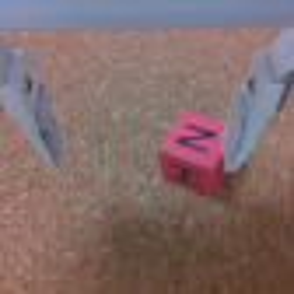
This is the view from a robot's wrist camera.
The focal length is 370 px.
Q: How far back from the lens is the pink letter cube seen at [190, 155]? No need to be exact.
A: 212mm, roughly.
